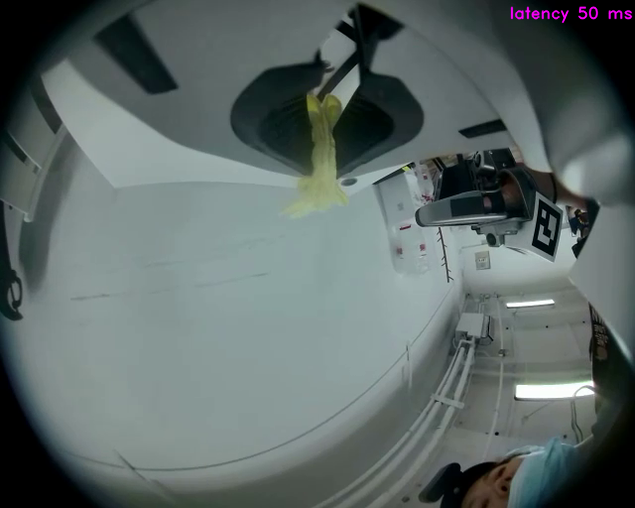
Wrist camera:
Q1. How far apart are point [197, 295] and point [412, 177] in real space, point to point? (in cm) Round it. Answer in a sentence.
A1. The segment joining point [197, 295] and point [412, 177] has a length of 177 cm.

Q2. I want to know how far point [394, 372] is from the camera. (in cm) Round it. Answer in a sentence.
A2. The range from the camera to point [394, 372] is 117 cm.

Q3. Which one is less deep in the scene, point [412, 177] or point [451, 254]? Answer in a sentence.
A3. Comparing how far point [412, 177] and point [451, 254] are from the camera, the nearer is point [412, 177].

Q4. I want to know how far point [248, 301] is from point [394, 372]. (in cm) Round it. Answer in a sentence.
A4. The real-world distance between point [248, 301] and point [394, 372] is approximately 153 cm.

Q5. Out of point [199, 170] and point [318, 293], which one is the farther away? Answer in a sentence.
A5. Between point [199, 170] and point [318, 293], the more distant from the lens is point [318, 293].

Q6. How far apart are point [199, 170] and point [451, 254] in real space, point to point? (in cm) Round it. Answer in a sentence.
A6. The vector from point [199, 170] to point [451, 254] has a length of 433 cm.

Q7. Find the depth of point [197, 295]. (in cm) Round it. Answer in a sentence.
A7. In this image, the depth of point [197, 295] is roughly 52 cm.

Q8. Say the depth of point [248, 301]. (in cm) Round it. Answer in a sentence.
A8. Seen from the camera, point [248, 301] lies at a depth of 63 cm.

